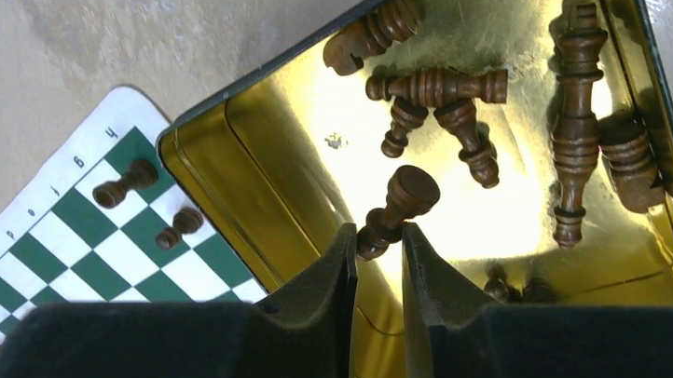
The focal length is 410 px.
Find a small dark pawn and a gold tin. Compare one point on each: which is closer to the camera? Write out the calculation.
Small dark pawn: at (414, 192), depth ~ 12.9 cm
Gold tin: at (271, 155), depth ~ 20.6 cm
Compare the depths: 12.9 < 20.6
Answer: small dark pawn
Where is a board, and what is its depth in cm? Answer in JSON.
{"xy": [71, 251], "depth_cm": 28.4}
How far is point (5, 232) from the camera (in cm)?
29.0
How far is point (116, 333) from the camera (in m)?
0.03
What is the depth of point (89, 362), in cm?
3.1
